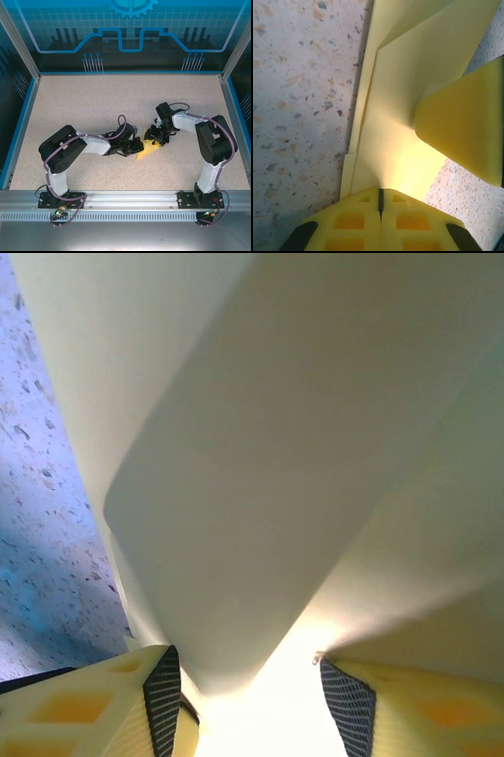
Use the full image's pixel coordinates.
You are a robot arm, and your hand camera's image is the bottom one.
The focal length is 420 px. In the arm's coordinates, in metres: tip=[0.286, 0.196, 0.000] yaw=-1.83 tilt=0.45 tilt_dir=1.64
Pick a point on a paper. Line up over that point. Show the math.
Paper: at (264, 465)
Where the gripper would land: (270, 650)
Offset right in the image ≈ 0.000 m
Offset up in the image ≈ 0.049 m
Image right, in the arm's axes = (cos(yaw), sin(yaw)) = (cos(-1.83), sin(-1.83)) = (-0.256, -0.967)
Image up, in the arm's axes = (-sin(yaw), cos(yaw)) = (0.967, -0.256)
Move = offset right * image right + offset up * image up = 0.000 * (-0.256, -0.967) + 0.049 * (0.967, -0.256) = (0.047, -0.013) m
New position = tip + move = (0.286, 0.196) + (0.047, -0.013) = (0.333, 0.183) m
Length of the move = sqrt(0.047^2 + (-0.013)^2) = 0.049 m
Lined up to begin with (within 0.02 m)? 0.049 >= 0.02, so no
